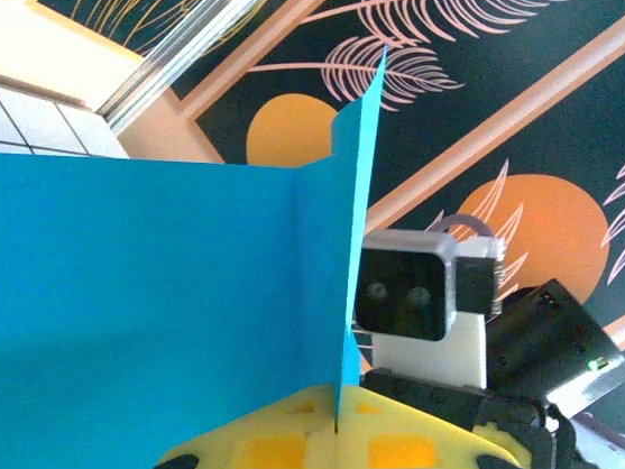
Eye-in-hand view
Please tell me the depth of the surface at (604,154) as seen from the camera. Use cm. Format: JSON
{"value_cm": 63.3}

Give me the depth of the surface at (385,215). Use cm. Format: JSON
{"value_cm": 71.3}

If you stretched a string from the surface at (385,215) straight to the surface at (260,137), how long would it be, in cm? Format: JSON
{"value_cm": 25.0}

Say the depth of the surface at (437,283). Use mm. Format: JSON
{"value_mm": 176}

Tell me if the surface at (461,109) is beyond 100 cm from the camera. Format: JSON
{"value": false}

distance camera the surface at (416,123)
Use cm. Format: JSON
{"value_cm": 69.5}

